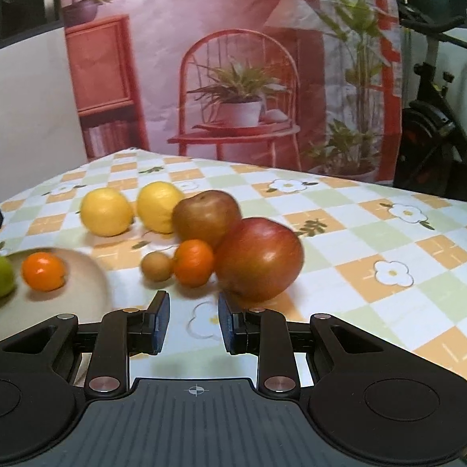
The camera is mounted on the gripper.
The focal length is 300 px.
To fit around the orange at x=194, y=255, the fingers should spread three centimetres.
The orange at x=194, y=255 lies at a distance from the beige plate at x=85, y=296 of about ten centimetres.
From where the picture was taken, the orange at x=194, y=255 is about twenty-three centimetres away.
